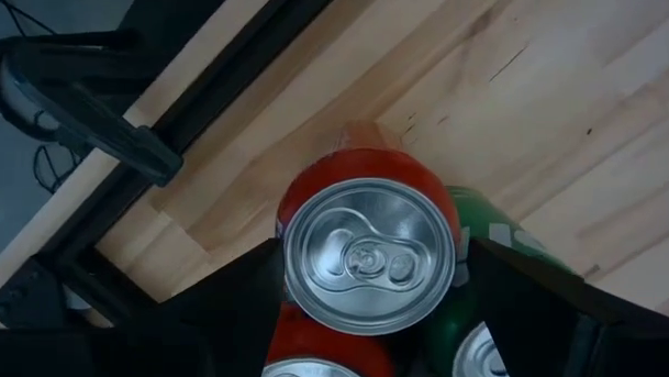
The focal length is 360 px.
Which one is closer to the lens, the spot at (599, 358) or the spot at (423, 272), in this image? Answer: The spot at (599, 358)
Depth estimate for the spot at (185, 212), please. In inches, please. A rough figure will do. Answer: About 9 in
ok so the spot at (269, 12) and the spot at (232, 215), which one is further away from the camera in this shot Answer: The spot at (232, 215)
Quick one: depth of the spot at (86, 167) (inches)? A rough figure will do. Answer: About 9 in
How far does the camera sit from the spot at (600, 156) (inches)? A rough figure will do. Answer: About 8 in
